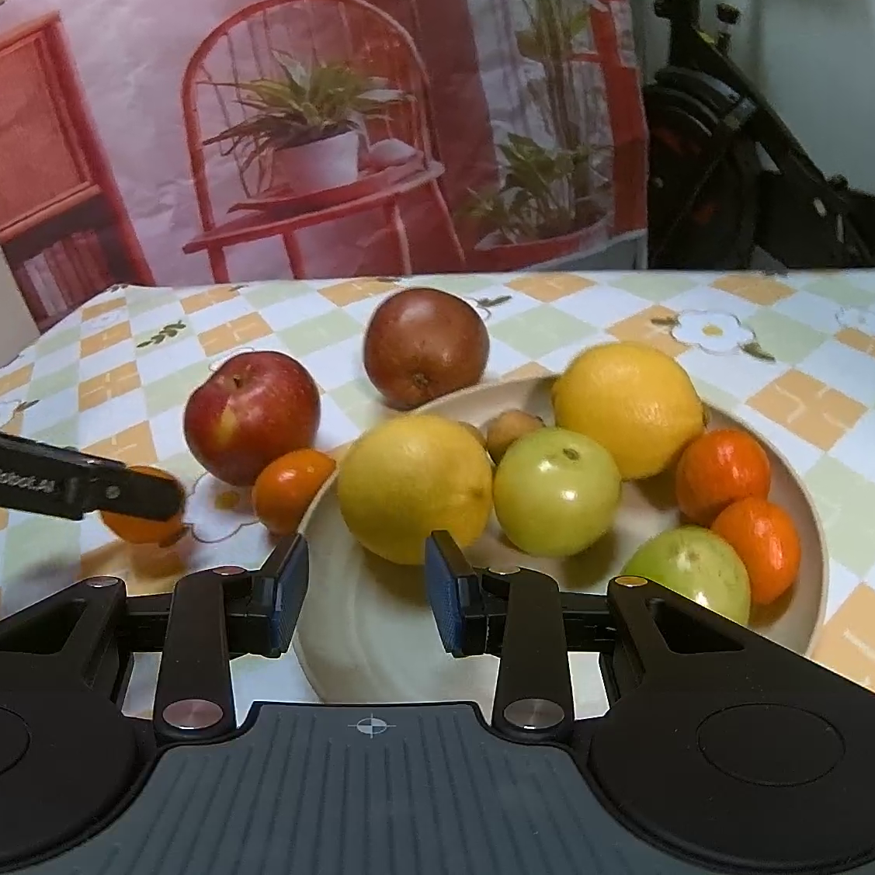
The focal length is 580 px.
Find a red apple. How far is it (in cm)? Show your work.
Pixel: (255, 410)
Edge pixels: (192, 453), (311, 376)
Span in pixels = sqrt((311 - 192)^2 + (453 - 376)^2) = 142 px
Real span: about 6.7 cm
Depth = focal length * real span / span in pixels = 580 * 6.7 / 142 = 27.4 cm
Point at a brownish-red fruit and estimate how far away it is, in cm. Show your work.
Pixel: (428, 344)
Edge pixels: (364, 367), (482, 320)
Span in pixels = sqrt((482 - 364)^2 + (367 - 320)^2) = 127 px
Real span: about 6.4 cm
Depth = focal length * real span / span in pixels = 580 * 6.4 / 127 = 29.2 cm
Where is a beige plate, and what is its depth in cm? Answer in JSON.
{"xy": [367, 638], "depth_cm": 19.6}
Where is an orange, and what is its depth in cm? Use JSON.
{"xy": [760, 529], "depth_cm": 14.9}
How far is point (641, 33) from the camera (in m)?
0.969
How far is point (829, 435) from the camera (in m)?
0.215
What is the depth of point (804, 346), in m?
0.275
